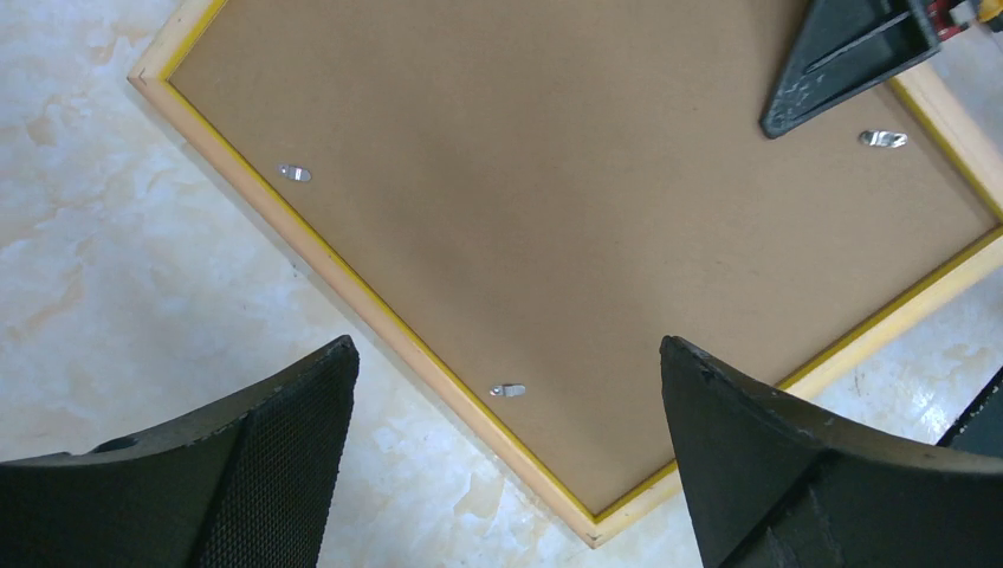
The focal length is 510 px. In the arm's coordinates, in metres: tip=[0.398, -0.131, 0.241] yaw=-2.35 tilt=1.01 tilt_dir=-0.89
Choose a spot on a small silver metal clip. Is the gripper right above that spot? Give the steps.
Small silver metal clip: at (882, 139)
Going straight down, the gripper lands at: (457, 351)
Offset right in the image ≈ 0.225 m
Offset up in the image ≈ 0.117 m
Image right, in the arm's axes = (cos(yaw), sin(yaw)) = (cos(-2.35), sin(-2.35)) = (-0.703, -0.711)
Image up, in the arm's axes = (-sin(yaw), cos(yaw)) = (0.711, -0.703)
Move = offset right × image right + offset up × image up = 0.225 × (-0.703, -0.711) + 0.117 × (0.711, -0.703) = (-0.075, -0.242) m
New position = tip + move = (0.398, -0.131) + (-0.075, -0.242) = (0.323, -0.373) m
Distance to move = √((-0.075)² + (-0.242)²) = 0.253 m
Lined up (within 0.02 m)? 0.253 ≥ 0.02, so no
